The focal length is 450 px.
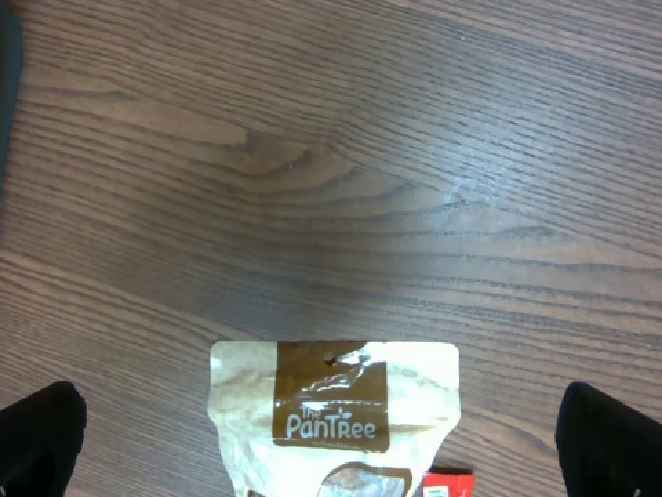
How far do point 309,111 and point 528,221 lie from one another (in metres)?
0.144

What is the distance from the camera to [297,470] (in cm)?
27.5

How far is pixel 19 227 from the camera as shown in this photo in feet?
0.939

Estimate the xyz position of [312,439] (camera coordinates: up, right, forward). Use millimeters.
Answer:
(-114, -11, 267)

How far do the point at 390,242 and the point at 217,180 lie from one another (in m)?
0.113

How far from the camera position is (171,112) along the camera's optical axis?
0.878ft

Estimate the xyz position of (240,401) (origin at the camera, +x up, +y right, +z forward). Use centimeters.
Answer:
(-9.5, -5.6, 27.6)

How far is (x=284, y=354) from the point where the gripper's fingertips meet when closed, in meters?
0.194

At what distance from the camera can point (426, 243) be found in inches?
10.71

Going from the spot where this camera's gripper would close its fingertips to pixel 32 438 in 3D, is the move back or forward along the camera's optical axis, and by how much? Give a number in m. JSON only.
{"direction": "back", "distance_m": 0.018}

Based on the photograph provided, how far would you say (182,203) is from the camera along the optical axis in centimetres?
27.7

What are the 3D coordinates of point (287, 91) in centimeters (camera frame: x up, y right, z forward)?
(9.2, -2.5, 26.1)

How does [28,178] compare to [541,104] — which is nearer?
[541,104]

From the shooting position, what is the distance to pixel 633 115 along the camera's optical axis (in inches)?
9.93

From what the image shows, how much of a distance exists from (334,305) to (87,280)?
0.164 meters

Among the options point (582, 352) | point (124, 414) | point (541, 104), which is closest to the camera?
point (541, 104)

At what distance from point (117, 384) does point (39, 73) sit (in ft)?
0.679

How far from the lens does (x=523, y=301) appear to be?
27.4cm

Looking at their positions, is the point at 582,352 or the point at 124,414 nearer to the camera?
the point at 582,352

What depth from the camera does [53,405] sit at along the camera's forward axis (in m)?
0.083

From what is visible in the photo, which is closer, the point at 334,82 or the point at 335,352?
the point at 334,82

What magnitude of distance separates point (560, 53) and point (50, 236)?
32.8cm

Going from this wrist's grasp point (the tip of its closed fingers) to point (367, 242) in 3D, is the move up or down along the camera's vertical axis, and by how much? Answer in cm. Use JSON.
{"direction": "up", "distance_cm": 3.8}

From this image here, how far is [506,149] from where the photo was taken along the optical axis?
26.0 cm

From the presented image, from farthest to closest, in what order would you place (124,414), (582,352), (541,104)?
(124,414) > (582,352) > (541,104)

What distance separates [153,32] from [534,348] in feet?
0.977

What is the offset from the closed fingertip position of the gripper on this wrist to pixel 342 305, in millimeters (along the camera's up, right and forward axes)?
(-2, 12, 187)
